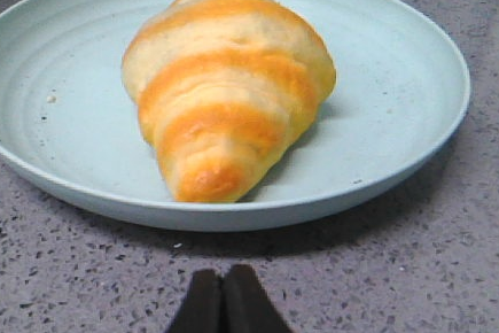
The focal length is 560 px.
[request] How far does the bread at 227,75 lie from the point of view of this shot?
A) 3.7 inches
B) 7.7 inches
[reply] B
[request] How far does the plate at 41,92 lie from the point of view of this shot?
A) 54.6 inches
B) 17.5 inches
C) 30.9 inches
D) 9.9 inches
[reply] D
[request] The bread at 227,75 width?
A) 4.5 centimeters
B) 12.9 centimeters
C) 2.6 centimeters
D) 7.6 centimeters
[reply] D
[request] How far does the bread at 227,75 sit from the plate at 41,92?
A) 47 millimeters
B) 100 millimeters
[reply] B
